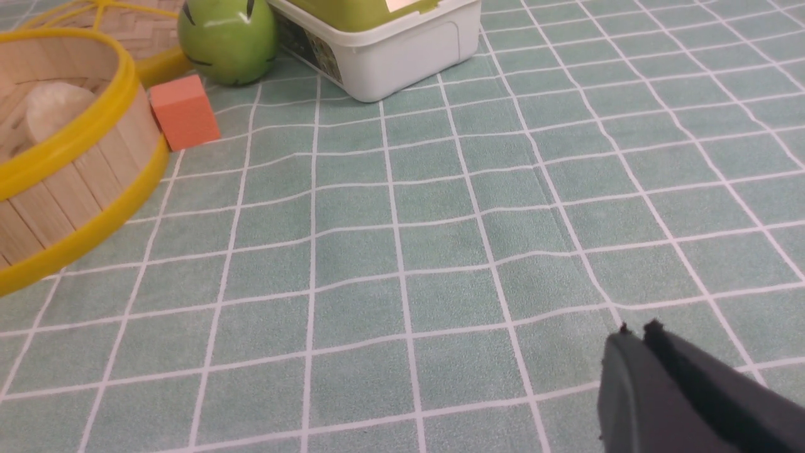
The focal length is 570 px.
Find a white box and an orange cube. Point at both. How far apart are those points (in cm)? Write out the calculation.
White box: pixel (390, 54), depth ≈ 40.8 cm
Orange cube: pixel (183, 112), depth ≈ 39.4 cm
Difference in the image plane ≈ 14.8 cm
Depth difference = 40.8 − 39.4 = 1.4 cm
Straight-line distance = √(difference in the image plane² + depth difference²) = √(14.8² + 1.4²) = 14.9 cm
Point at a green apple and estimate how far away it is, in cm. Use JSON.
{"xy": [227, 39], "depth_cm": 42.9}
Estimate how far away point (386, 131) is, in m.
0.400
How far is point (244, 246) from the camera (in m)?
0.328
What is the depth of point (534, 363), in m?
0.253
